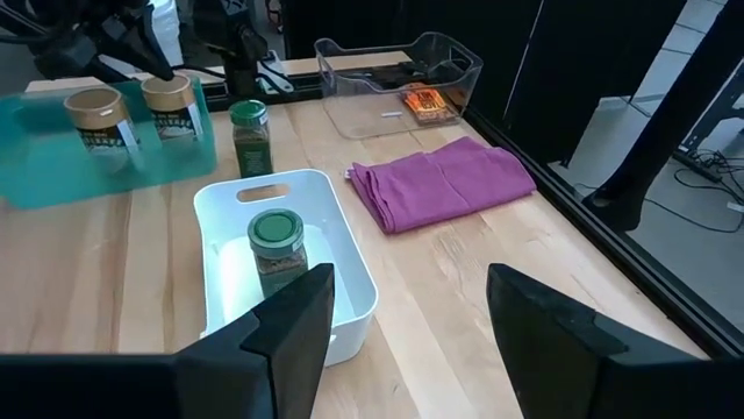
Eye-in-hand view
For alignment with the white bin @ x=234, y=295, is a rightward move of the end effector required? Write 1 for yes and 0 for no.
0
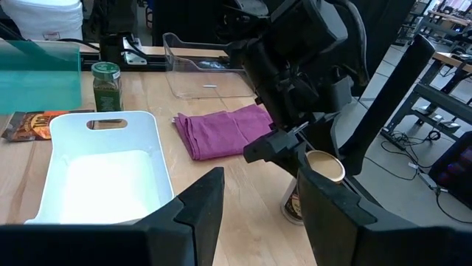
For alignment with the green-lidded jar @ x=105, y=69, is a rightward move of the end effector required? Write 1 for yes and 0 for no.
0
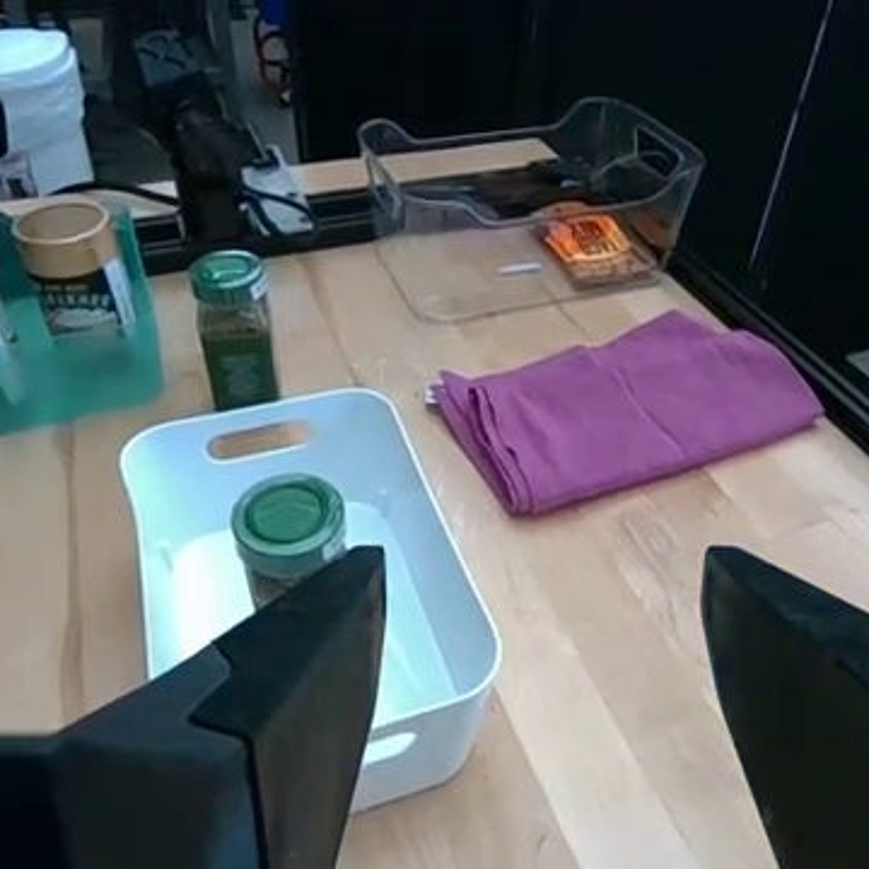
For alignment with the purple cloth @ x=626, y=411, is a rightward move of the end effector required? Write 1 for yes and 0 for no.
1
